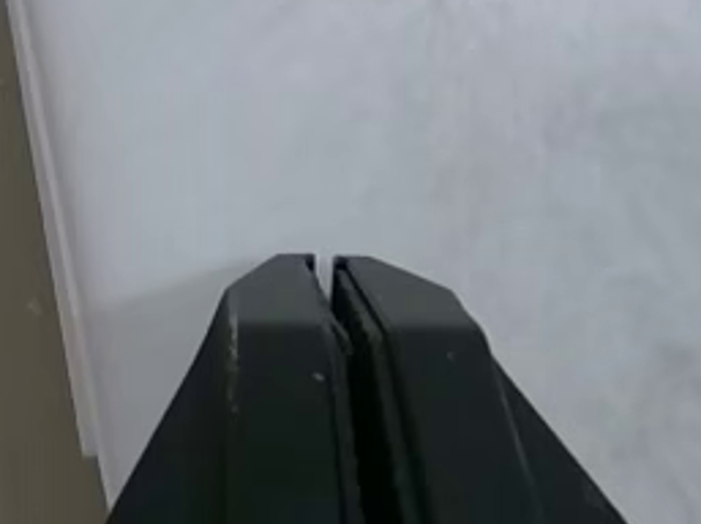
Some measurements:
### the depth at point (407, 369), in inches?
About 2.9 in

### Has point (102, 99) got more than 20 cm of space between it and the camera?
No

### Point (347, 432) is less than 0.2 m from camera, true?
Yes

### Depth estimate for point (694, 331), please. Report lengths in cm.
About 10.6 cm

